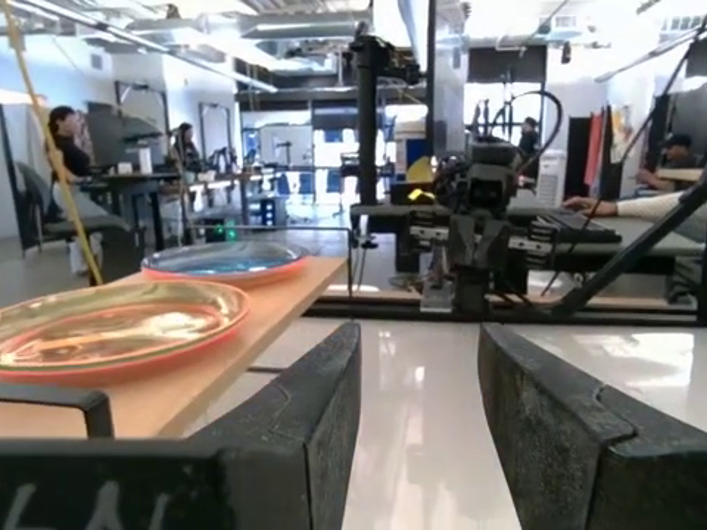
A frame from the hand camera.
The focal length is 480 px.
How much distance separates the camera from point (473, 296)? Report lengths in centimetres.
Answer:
The camera is 76.1 cm from point (473, 296).
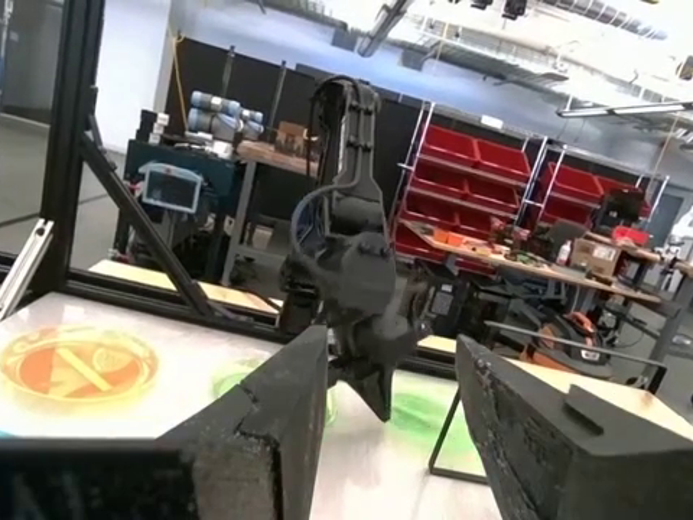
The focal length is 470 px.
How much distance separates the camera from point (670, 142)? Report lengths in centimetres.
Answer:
The camera is 493.1 cm from point (670, 142).
